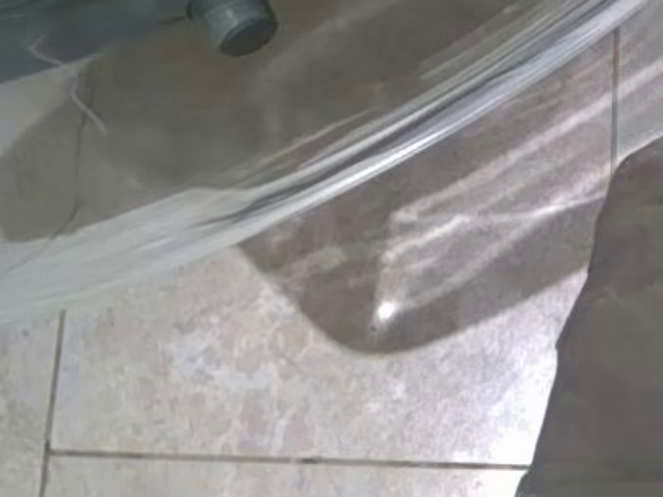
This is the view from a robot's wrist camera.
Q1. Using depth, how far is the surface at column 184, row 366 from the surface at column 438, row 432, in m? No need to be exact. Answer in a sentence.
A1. My estimate is 0.16 m.

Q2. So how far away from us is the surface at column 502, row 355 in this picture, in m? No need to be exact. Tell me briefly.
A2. Approximately 0.63 m.

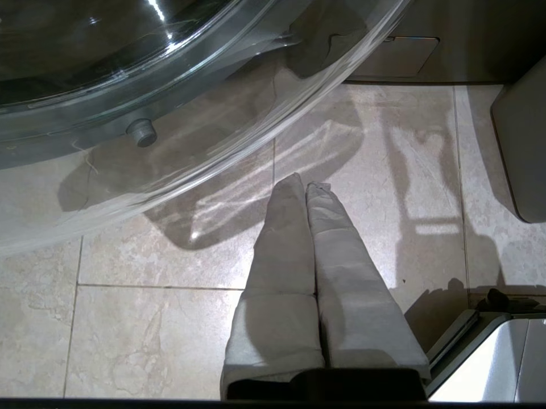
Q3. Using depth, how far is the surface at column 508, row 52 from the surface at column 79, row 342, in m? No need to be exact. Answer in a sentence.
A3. My estimate is 0.83 m.

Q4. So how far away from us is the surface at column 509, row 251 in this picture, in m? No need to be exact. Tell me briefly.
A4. Approximately 0.63 m.

